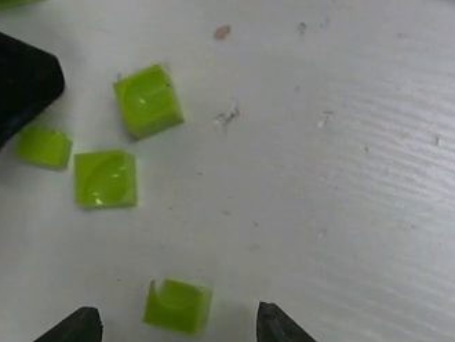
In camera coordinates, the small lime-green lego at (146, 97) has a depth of 165mm.
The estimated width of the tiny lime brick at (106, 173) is 18mm.
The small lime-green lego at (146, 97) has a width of 17mm.
